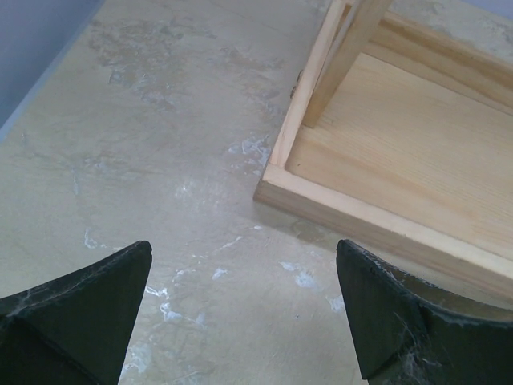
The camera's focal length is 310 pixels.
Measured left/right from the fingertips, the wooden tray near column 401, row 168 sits 6.1 inches right.
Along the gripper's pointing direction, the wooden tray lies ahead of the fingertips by 6.0 inches.
